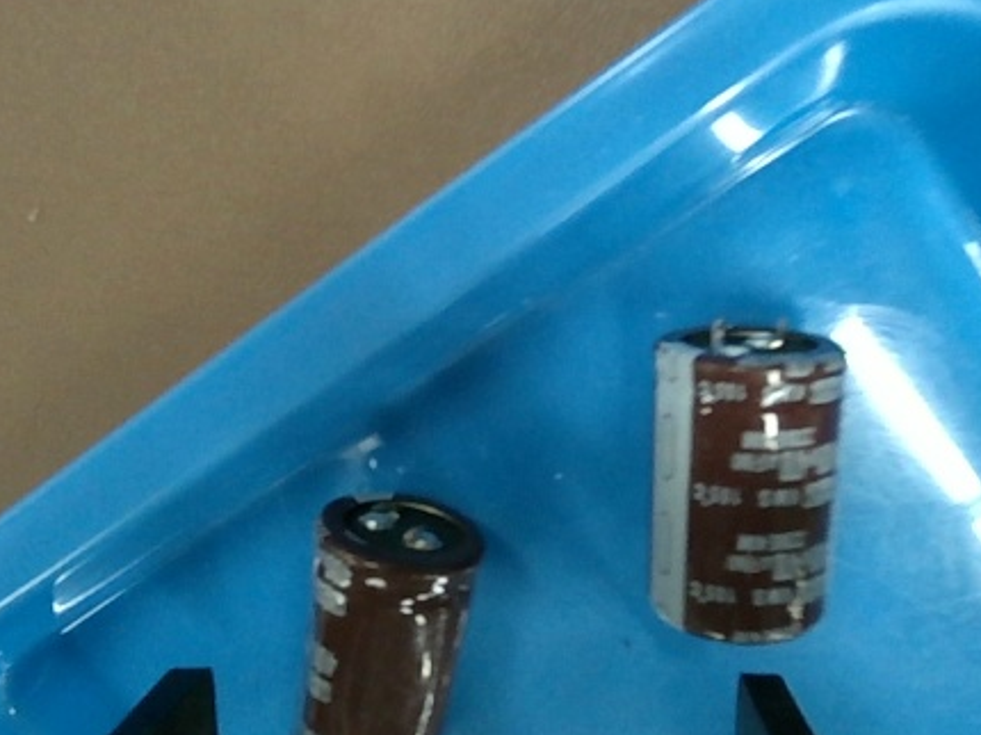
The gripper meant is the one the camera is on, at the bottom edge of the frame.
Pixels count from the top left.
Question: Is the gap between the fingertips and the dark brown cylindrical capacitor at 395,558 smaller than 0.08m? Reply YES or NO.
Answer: YES

